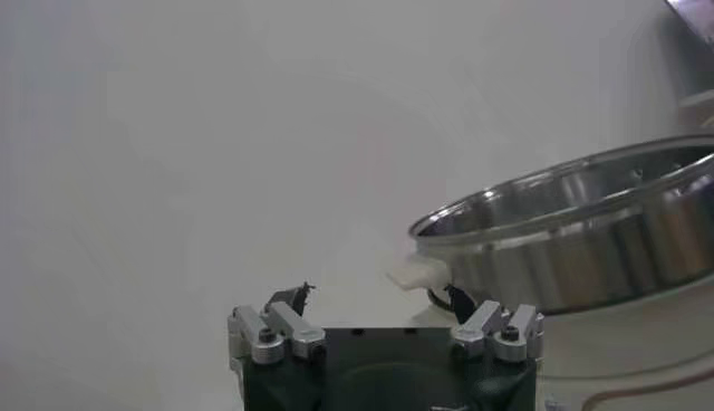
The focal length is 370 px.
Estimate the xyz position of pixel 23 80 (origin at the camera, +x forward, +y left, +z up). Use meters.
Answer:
(0.560, 0.511, 0.200)

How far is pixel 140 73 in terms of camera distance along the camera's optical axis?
0.602m

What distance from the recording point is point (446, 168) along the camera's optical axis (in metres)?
0.769

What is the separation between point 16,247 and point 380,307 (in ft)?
1.996

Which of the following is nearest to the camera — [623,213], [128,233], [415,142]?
[623,213]

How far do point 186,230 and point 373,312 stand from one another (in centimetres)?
37.4

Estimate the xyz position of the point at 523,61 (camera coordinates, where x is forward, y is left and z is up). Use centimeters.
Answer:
(82.3, -37.5, 33.6)

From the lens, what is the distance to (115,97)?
59.3 cm

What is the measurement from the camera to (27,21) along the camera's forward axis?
559 mm

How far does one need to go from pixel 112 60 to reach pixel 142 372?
51.6cm

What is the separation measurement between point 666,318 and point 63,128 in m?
0.782

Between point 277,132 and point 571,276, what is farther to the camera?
point 277,132

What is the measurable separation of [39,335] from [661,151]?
2.920 ft

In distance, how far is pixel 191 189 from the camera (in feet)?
2.066

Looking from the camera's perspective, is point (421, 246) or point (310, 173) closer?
point (421, 246)

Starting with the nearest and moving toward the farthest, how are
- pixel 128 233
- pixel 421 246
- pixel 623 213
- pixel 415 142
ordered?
pixel 623 213 → pixel 421 246 → pixel 128 233 → pixel 415 142

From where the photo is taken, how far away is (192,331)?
2.080 feet

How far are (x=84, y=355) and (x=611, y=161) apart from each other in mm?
824

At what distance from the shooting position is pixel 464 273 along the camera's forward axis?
30.9 cm

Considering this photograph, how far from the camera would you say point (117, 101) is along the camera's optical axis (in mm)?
595

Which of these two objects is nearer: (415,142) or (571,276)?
(571,276)

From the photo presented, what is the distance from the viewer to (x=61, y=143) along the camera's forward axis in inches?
22.70

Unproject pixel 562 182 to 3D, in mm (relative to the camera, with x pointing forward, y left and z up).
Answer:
(482, -271, 38)
